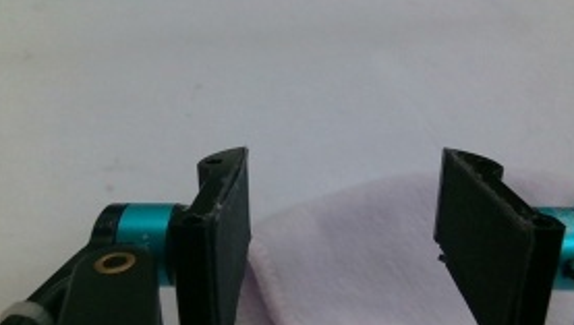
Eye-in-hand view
Using depth, how far is pixel (440, 48) from pixel (1, 104)?
A: 10.4 centimeters B: 22.5 centimeters
B
Using depth, how far is pixel (218, 36) from pixel (189, 162)?
A: 7.8 centimeters B: 4.2 centimeters
A
Using depth, how far is pixel (166, 87) from pixel (390, 251)?
A: 45.9 centimeters B: 23.2 centimeters C: 5.9 centimeters D: 11.7 centimeters
D
Which is nearest the camera out of pixel (390, 251) and pixel (218, 36)?
A: pixel (390, 251) B: pixel (218, 36)
A
Depth-wise, how much farther is pixel (440, 48) than pixel (473, 135)?
A: 3.8 centimeters B: 7.3 centimeters
A
What is the depth value of pixel (1, 104)?
A: 6.8 centimeters B: 10.9 centimeters C: 4.2 centimeters D: 17.4 centimeters
D
